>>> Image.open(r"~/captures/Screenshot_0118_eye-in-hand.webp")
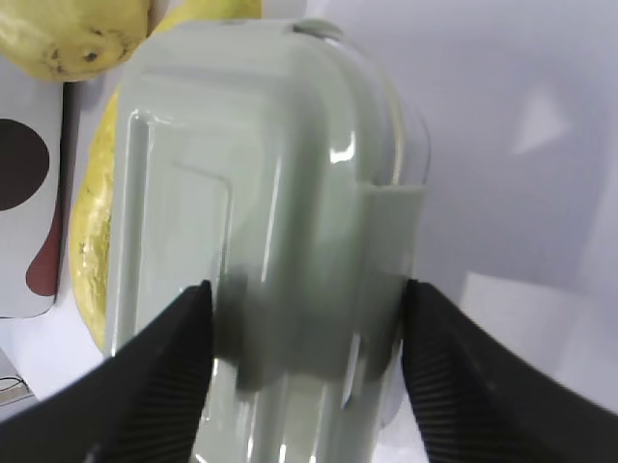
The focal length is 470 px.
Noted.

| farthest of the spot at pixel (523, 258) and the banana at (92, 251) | banana at (92, 251) |
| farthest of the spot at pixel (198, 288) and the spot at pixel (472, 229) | spot at pixel (472, 229) |
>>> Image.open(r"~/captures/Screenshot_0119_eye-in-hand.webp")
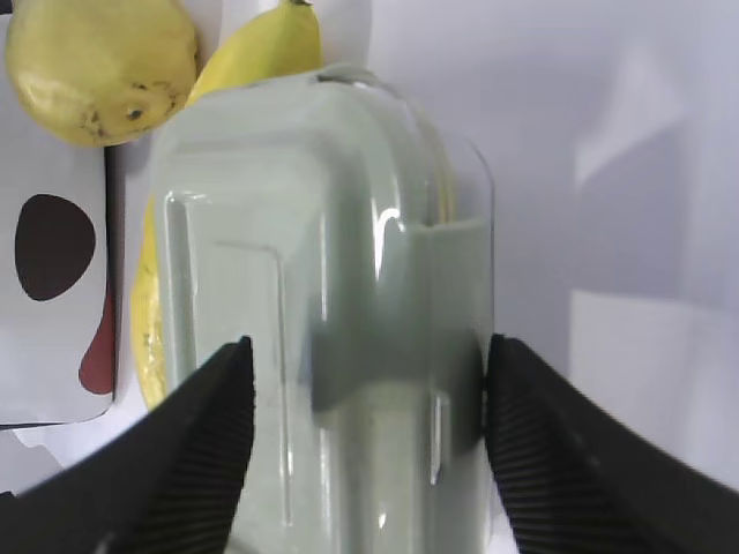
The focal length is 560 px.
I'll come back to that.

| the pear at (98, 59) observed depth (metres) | 0.20 |
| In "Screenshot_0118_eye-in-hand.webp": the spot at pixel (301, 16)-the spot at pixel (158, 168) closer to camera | spot at pixel (158, 168) |
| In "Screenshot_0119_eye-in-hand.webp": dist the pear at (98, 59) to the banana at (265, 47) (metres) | 0.07 |
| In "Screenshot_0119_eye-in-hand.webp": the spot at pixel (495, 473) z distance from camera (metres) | 0.11 |
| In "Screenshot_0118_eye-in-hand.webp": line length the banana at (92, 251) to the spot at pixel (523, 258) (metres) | 0.18 |
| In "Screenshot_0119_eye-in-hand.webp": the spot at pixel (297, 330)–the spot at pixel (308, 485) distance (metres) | 0.03 |
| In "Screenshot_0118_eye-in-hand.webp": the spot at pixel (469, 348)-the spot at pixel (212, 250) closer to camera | spot at pixel (469, 348) |
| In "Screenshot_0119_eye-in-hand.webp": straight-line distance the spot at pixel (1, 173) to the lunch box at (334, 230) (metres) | 0.22 |
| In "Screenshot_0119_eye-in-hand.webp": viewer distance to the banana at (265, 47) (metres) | 0.17 |
